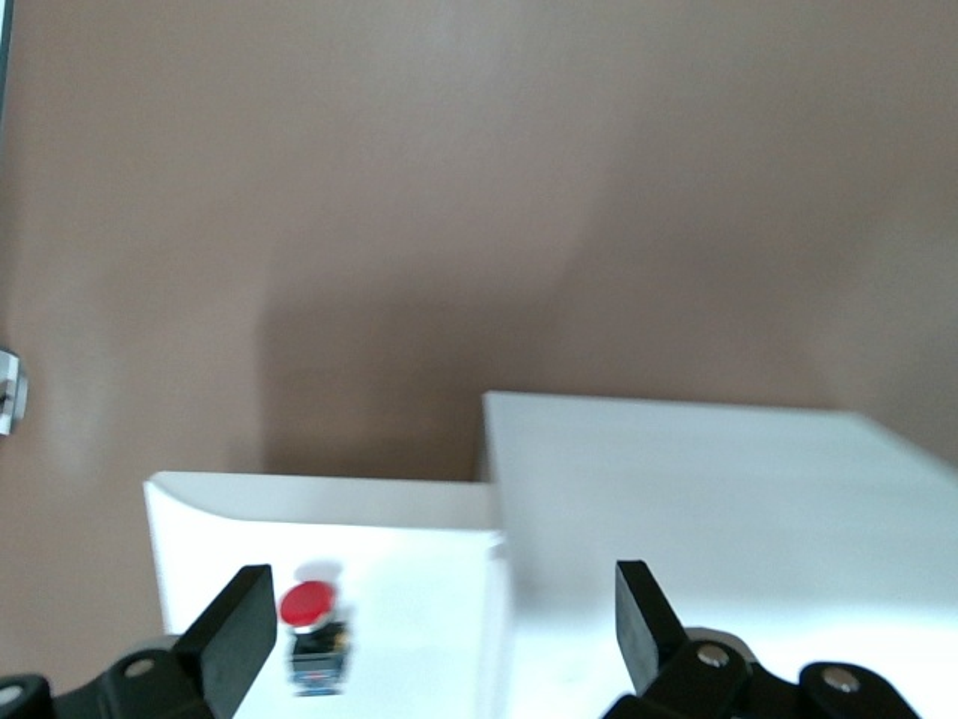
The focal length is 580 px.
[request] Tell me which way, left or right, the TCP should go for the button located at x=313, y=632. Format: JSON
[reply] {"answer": "left"}
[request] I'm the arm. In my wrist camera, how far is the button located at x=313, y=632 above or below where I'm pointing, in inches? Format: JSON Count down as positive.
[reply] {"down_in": 6.1}
